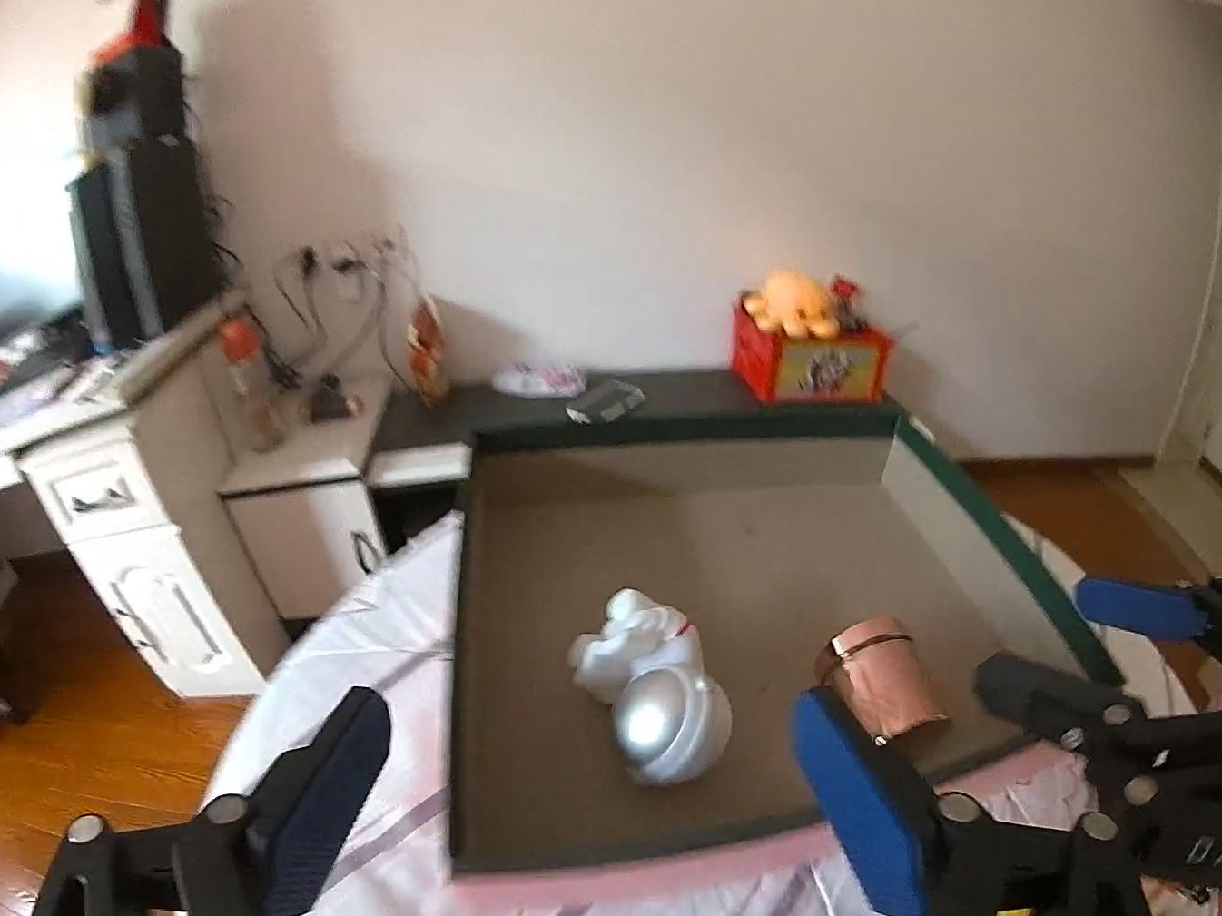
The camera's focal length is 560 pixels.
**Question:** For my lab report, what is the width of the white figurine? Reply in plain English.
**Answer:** The span of the white figurine from edge to edge is 0.038 m.

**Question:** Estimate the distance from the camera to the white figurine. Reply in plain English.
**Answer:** The range from the camera to the white figurine is 0.195 m.

